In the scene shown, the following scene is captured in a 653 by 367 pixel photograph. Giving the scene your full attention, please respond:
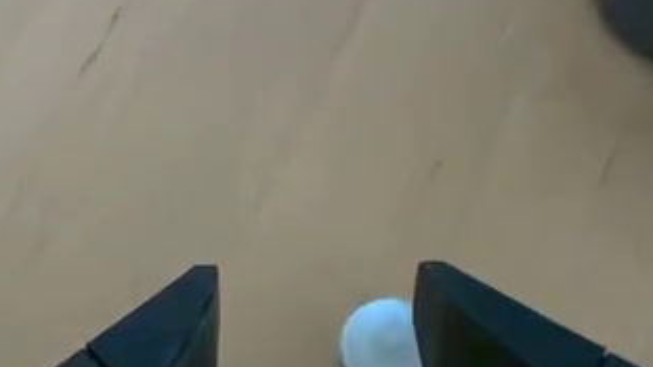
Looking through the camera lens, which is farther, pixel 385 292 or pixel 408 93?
pixel 408 93

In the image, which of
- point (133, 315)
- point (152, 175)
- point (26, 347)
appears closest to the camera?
point (133, 315)

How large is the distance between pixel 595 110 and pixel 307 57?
0.258ft

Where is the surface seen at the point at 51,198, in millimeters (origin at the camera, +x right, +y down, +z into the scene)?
(-75, 4, 176)

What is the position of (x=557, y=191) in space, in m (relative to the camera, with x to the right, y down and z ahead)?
(0.058, 0.002, 0.182)

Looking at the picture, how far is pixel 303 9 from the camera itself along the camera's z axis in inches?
8.04

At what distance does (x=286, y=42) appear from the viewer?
0.20 meters

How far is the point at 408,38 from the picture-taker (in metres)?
0.20

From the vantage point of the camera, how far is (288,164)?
183mm

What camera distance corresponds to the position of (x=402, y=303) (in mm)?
167

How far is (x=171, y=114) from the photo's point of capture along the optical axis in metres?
0.19

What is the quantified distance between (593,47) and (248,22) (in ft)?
0.32

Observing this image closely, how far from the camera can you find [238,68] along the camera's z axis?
19.5 cm

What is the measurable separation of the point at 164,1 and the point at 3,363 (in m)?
0.12

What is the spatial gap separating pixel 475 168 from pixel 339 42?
0.175ft

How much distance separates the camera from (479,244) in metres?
0.17

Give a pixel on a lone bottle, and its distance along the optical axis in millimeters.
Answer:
(383, 349), 162 millimeters
